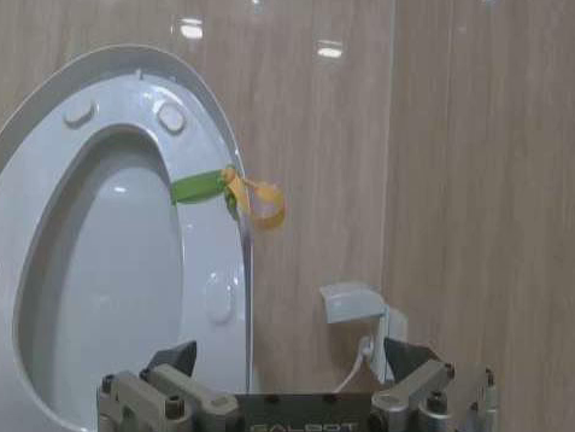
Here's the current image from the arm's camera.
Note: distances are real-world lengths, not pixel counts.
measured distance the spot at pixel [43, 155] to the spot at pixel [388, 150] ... 0.660 m.
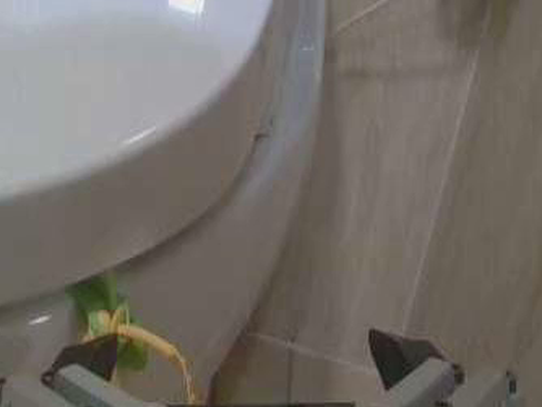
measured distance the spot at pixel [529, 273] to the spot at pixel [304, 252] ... 0.382 m.
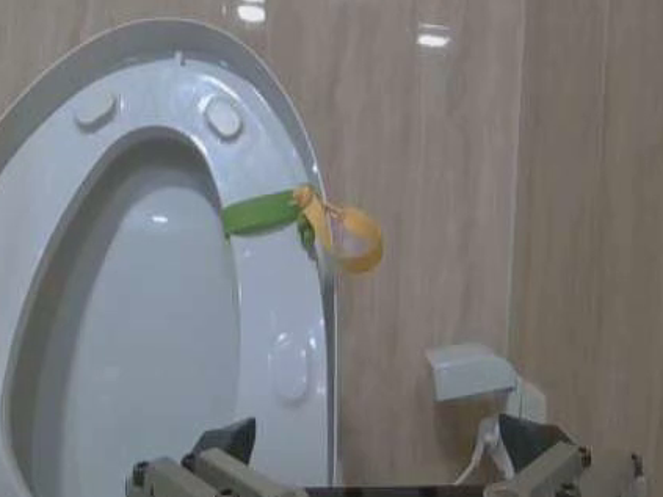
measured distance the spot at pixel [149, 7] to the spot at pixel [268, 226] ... 0.471 m.
